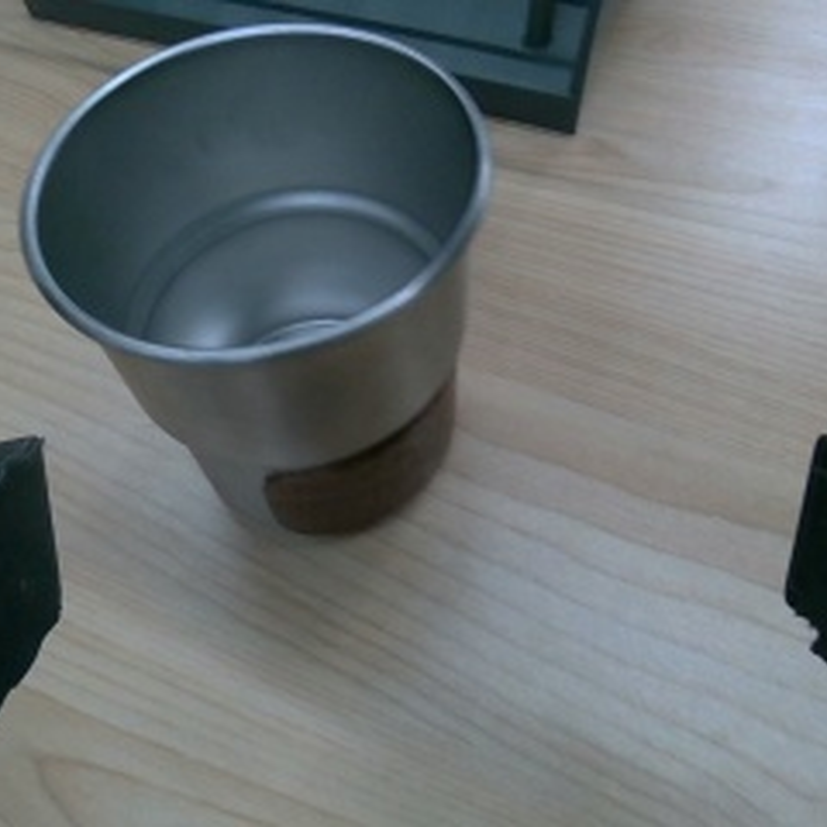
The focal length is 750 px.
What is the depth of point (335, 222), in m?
0.171
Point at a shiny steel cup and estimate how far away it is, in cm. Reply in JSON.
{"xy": [260, 184], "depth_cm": 16.8}
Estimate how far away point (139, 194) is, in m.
0.154
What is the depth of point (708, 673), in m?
0.156
